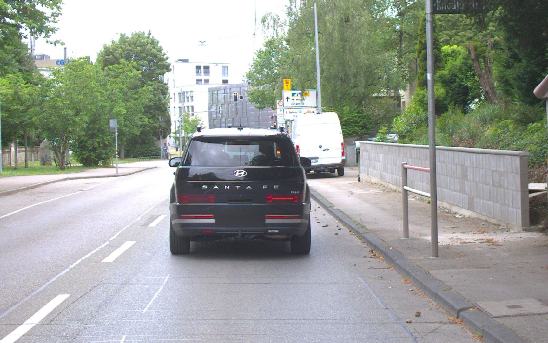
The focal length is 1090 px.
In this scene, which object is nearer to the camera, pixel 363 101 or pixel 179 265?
pixel 179 265

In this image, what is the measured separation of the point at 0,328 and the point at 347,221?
11.8 m

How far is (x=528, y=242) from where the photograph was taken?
13720mm

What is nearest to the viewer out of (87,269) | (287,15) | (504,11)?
(504,11)

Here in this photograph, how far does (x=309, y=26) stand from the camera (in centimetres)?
6165

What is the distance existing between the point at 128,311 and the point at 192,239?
4.84 meters

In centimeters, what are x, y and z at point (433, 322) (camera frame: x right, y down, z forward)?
(129, 121, 879)

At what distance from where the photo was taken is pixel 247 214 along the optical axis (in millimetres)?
13391

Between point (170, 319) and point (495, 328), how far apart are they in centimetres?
265

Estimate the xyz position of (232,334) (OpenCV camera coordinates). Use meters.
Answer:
(-0.32, 1.21, 8.18)

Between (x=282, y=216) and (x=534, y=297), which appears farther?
(x=282, y=216)

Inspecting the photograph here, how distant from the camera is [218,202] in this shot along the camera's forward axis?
13474mm

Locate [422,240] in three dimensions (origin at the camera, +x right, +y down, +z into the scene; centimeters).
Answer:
(199, 91, 1464)

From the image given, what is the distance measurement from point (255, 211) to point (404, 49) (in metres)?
49.8

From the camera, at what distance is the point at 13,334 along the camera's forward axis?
8.13 m

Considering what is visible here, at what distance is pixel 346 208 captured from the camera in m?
21.8

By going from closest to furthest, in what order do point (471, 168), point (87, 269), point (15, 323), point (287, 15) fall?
point (15, 323) < point (87, 269) < point (471, 168) < point (287, 15)

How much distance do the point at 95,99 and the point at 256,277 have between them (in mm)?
52421

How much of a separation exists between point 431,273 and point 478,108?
23.0 metres

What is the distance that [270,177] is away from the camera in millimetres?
13417

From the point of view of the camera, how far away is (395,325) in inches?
339

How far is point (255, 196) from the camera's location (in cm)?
1343
